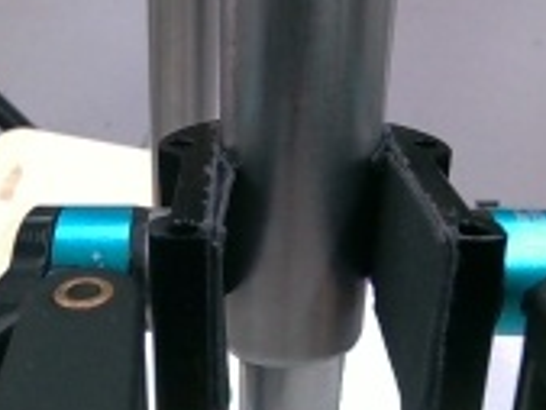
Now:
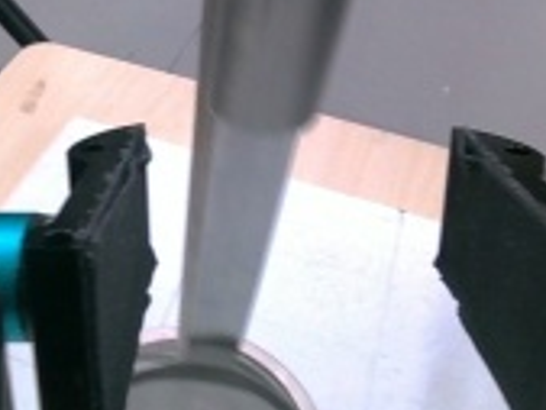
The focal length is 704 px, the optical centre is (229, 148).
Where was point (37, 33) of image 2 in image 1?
[14, 114]
